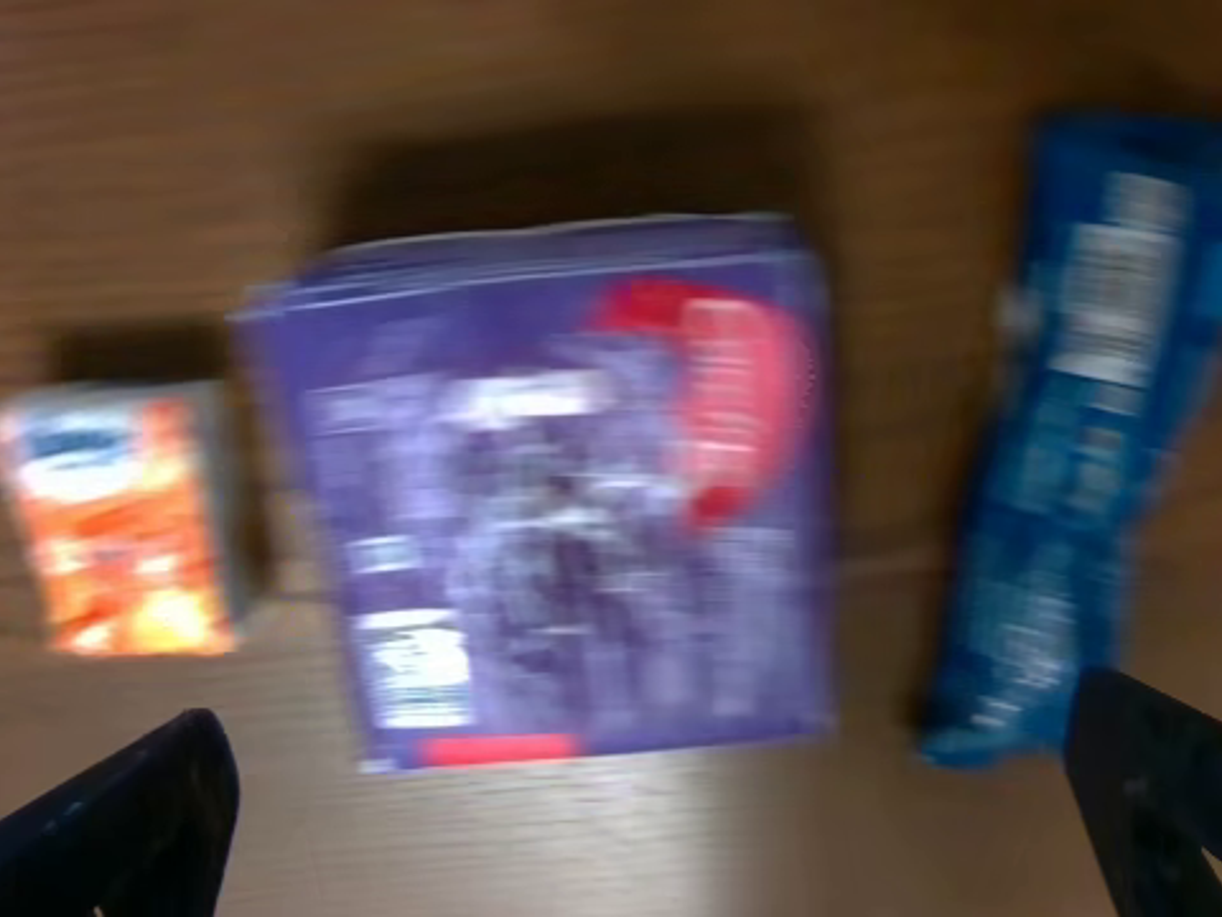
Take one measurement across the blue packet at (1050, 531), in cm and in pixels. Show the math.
Actual span ≈ 18.7 cm
Opposite edges: (980, 765), (1174, 118)
Apparent span = sqrt((1174 - 980)^2 + (765 - 118)^2) = 675 px
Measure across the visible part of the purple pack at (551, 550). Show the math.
Actual span ≈ 12.5 cm
Opposite edges: (525, 231), (569, 754)
Apparent span = sqrt((569 - 525)^2 + (754 - 231)^2) = 525 px
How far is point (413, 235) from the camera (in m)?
0.221
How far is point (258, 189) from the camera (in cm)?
21.8
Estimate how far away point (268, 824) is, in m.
0.282
